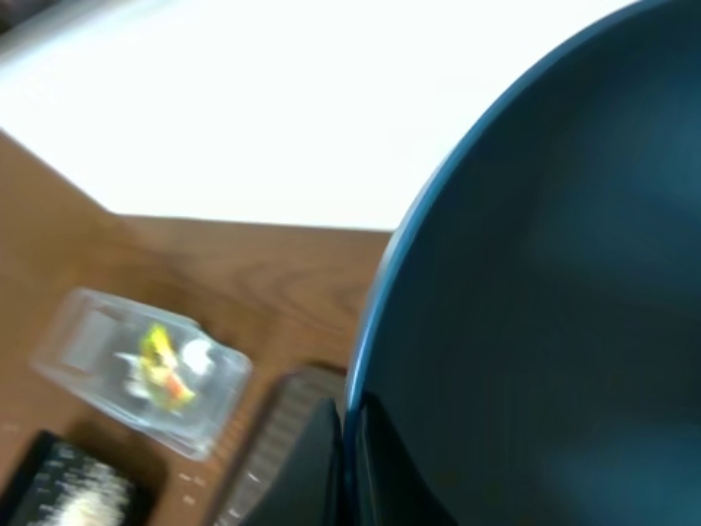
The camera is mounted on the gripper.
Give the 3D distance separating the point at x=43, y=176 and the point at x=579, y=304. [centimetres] About 110.5 cm
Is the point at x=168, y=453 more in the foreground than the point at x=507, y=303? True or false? False
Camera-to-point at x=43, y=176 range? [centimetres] About 96.0 cm
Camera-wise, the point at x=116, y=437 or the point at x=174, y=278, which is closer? The point at x=116, y=437
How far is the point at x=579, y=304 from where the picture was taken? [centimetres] About 12.8 cm
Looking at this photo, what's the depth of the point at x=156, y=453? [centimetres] About 60.8 cm
